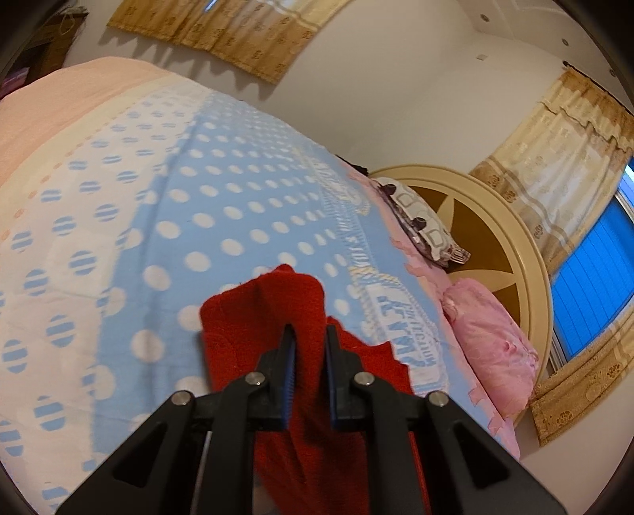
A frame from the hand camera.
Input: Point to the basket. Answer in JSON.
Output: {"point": null}
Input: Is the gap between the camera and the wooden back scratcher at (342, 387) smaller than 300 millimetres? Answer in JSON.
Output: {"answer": null}
Input: Is the distance from the camera to the bed at (246, 206) greater than the distance to the spot at (413, 144)? Answer in JSON.
Output: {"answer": false}
